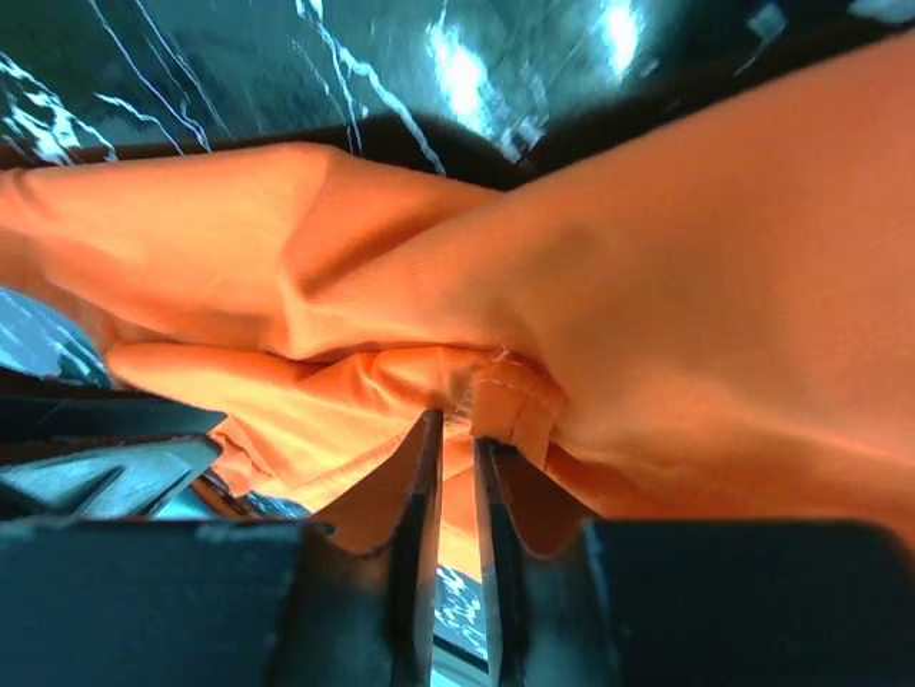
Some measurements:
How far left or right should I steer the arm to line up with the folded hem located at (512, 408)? Maybe 1.2 cm right.
